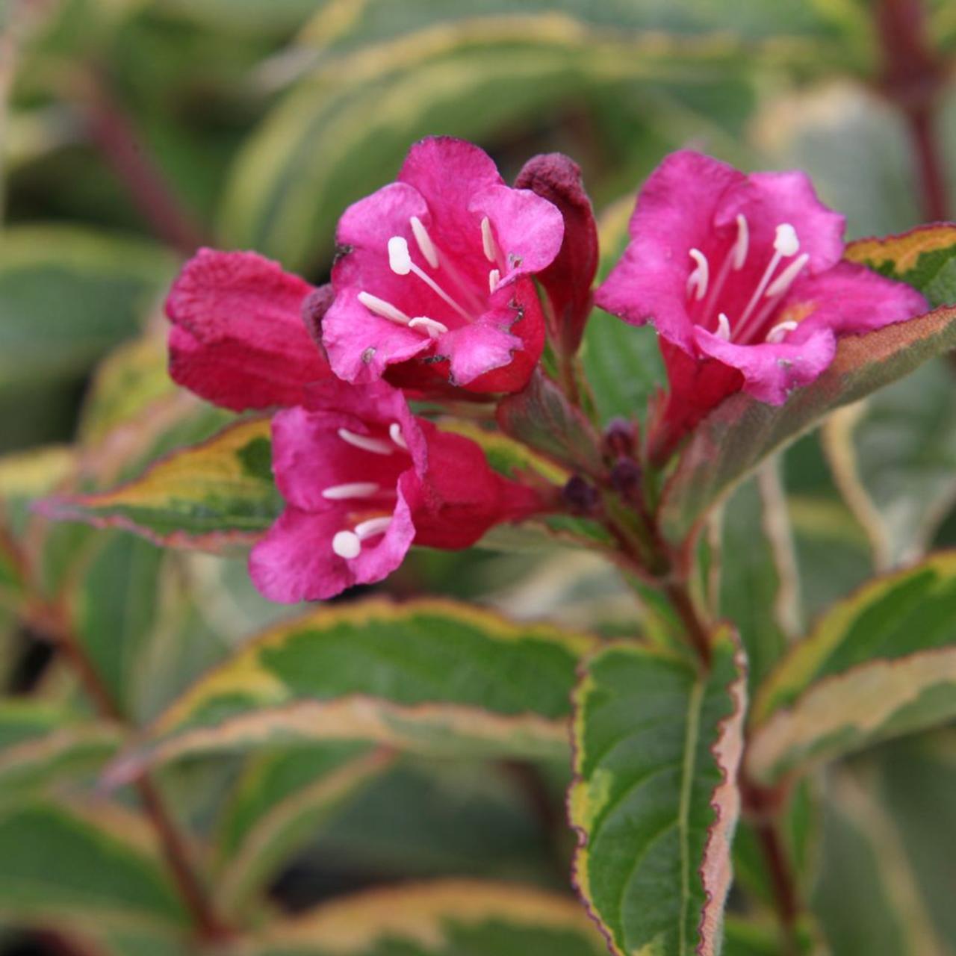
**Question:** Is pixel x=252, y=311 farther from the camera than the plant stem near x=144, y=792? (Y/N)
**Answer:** N

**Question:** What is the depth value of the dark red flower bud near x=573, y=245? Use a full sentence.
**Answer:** The dark red flower bud near x=573, y=245 appears at a camera distance of 16.8 cm.

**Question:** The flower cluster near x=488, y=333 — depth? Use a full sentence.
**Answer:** The range from the camera to the flower cluster near x=488, y=333 is 15.9 cm.

